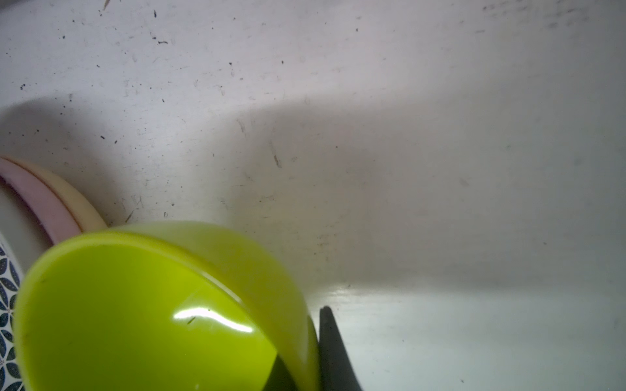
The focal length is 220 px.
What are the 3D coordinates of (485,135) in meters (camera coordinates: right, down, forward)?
(0.089, -0.027, 0.112)

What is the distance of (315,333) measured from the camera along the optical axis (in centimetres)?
7.7

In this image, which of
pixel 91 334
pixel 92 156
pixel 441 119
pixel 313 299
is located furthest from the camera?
pixel 92 156

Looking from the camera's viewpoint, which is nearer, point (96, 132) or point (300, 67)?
point (300, 67)

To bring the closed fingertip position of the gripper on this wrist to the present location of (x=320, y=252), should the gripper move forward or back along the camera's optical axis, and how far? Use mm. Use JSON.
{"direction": "forward", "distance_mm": 40}

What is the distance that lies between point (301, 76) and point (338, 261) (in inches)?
4.10

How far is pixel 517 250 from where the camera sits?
11.4 centimetres

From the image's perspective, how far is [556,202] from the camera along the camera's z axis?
4.29 inches

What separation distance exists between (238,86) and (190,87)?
33 millimetres

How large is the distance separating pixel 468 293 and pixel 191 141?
0.186 m

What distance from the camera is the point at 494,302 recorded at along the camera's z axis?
0.388ft

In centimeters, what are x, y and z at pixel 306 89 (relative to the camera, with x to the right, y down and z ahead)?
(-0.3, -5.6, 12.7)

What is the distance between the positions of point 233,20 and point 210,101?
1.83 inches

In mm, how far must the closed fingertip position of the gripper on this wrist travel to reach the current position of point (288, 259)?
48

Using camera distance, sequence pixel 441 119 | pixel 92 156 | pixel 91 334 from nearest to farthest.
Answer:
pixel 91 334
pixel 441 119
pixel 92 156

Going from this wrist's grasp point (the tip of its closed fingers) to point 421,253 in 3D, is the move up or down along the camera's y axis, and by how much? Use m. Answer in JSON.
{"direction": "up", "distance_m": 0.018}

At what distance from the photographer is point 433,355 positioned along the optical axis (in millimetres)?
127

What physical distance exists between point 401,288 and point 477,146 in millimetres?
83

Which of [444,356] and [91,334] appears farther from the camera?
[444,356]

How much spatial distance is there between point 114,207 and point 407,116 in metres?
0.204

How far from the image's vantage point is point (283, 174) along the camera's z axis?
13.4 centimetres

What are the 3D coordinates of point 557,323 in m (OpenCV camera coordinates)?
(0.127, 0.064, 0.113)

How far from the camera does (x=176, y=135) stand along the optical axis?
14.5 cm

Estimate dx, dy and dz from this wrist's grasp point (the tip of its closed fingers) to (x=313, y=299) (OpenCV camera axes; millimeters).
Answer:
(2, 13, 44)

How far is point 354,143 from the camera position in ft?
0.409

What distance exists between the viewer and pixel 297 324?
6.5cm

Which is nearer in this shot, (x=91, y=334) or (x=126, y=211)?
(x=91, y=334)
